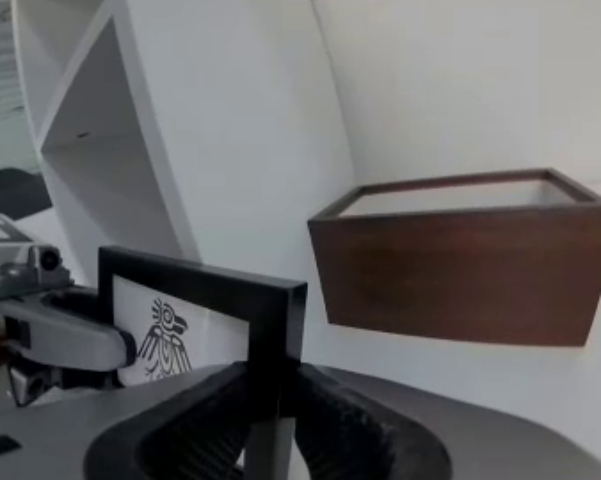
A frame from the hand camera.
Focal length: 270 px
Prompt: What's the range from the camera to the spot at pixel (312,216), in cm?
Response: 21.5cm

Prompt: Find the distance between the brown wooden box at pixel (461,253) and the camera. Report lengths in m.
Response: 0.156m

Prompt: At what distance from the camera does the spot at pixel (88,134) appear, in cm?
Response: 24.5cm

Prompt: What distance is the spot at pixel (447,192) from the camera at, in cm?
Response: 24.0cm

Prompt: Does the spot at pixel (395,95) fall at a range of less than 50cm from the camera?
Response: yes

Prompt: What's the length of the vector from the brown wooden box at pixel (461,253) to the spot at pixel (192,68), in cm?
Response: 18.7cm

